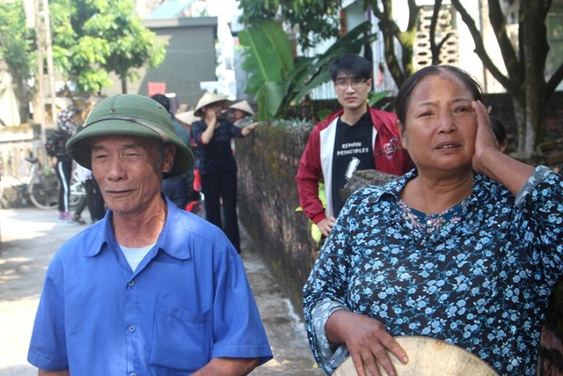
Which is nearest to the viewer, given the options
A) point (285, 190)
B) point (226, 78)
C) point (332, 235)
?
point (332, 235)

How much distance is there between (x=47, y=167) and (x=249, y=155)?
9.39 metres

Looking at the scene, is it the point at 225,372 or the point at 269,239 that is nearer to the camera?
the point at 225,372

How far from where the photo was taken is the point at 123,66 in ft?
111

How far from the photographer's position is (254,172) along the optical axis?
11.5 metres

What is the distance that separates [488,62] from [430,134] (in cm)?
647

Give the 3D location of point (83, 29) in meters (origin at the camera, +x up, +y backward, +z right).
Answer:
(6.09, -32.34, -7.63)

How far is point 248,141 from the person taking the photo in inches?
487

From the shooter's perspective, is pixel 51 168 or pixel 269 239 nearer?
pixel 269 239

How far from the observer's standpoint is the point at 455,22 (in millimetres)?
13602

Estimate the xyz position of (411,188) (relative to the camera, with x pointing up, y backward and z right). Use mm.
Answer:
(0, -2670, 412)

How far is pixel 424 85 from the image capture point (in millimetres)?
2613

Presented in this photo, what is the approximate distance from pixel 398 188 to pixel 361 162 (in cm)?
275

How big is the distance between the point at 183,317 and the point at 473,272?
0.90 metres

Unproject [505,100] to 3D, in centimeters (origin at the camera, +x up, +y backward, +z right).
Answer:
(133, -1287, 343)

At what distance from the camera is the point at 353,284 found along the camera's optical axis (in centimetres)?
253

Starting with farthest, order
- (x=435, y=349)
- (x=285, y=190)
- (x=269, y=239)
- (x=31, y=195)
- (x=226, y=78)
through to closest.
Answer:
(x=226, y=78)
(x=31, y=195)
(x=269, y=239)
(x=285, y=190)
(x=435, y=349)

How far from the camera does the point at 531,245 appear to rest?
2.30 meters

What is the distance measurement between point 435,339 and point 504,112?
11193mm

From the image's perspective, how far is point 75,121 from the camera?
1914 centimetres

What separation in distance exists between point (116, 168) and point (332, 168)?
296cm

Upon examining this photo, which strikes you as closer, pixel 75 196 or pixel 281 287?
pixel 281 287

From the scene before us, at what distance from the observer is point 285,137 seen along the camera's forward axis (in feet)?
26.3
